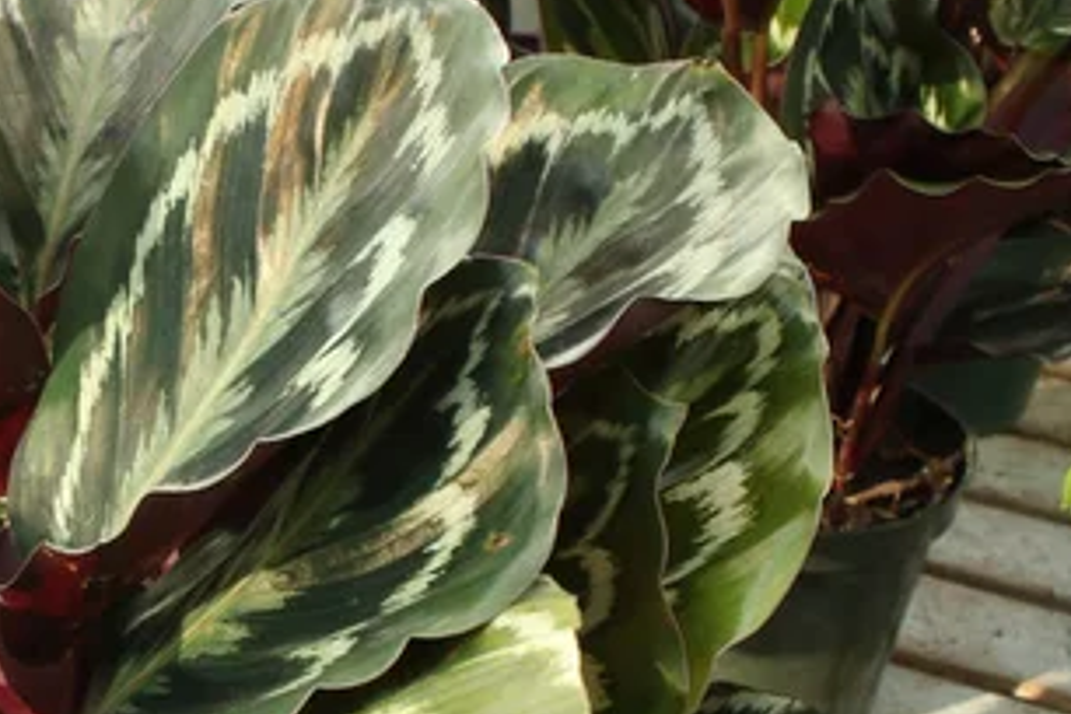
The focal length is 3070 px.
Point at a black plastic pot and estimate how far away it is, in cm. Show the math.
Position in the image: (852, 596)
Edges: (789, 694), (960, 425)
Size in the image = √((960 − 789)² + (694 − 425)²) = 319 px
Actual size ≈ 13.5 cm
Distance = focal length × actual size ÷ size in the image = 3070 × 13.5 ÷ 319 = 129.9 cm
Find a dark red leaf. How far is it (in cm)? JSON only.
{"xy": [925, 197], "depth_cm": 112.9}
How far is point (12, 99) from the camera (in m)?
0.95
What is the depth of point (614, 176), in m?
0.91
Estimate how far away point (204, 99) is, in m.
0.89
